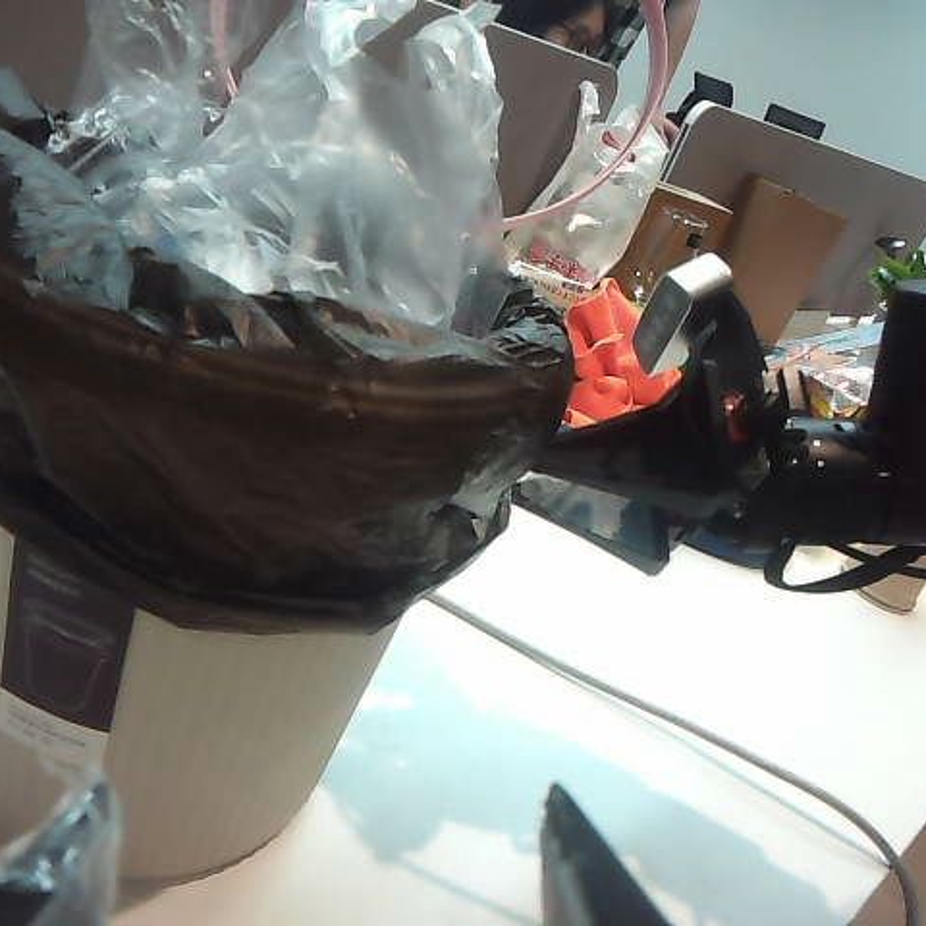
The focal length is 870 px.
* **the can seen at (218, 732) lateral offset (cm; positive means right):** -6
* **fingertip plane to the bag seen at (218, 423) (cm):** 14
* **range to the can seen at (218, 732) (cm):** 32
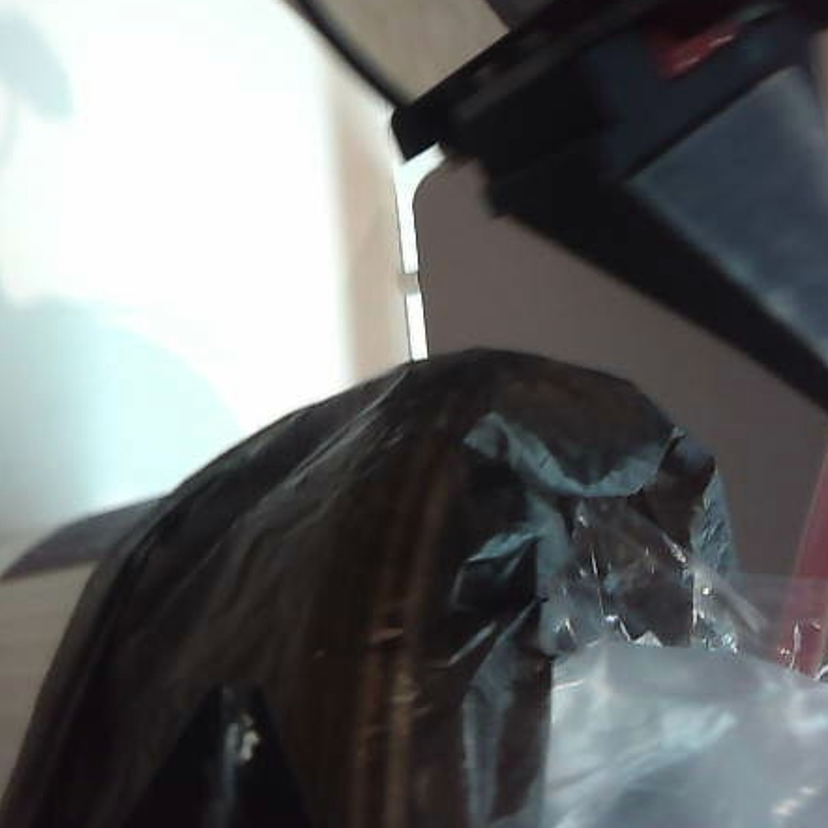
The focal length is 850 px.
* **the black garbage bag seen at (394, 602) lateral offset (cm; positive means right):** 2
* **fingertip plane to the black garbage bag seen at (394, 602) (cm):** 4
